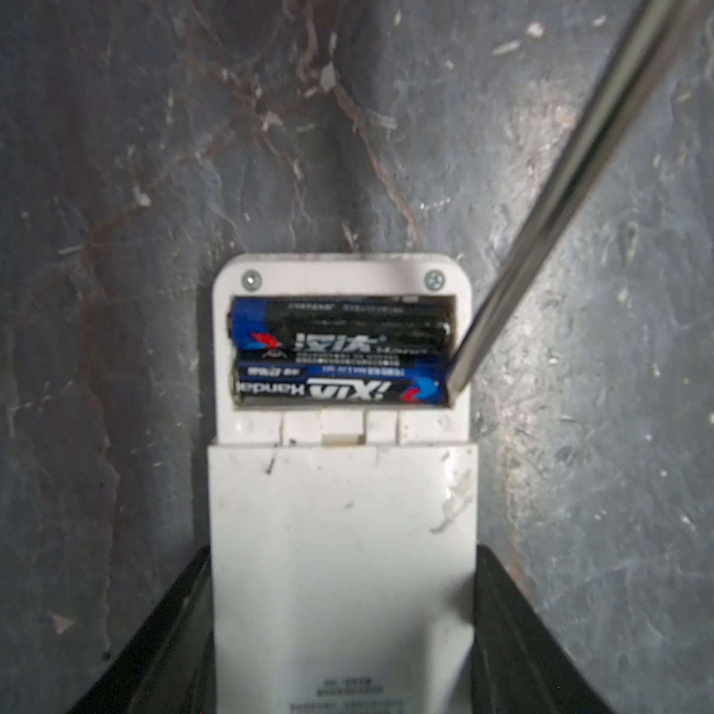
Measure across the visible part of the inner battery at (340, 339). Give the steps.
Physical size ≈ 1.9 cm
Edges: (340, 297), (341, 400)
Apparent size = √((341 − 340)² + (400 − 297)²) = 103 px
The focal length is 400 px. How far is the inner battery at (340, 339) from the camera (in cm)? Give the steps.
Distance from the camera = focal length × physical size ÷ apparent size = 400 × 1.9 ÷ 103 = 7.4 cm
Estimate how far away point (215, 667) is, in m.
0.08
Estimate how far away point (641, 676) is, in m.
0.10
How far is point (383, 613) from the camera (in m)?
0.08
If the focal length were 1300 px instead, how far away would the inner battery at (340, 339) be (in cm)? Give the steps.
Distance from the camera = focal length × physical size ÷ apparent size = 1300 × 1.9 ÷ 103 = 24.0 cm
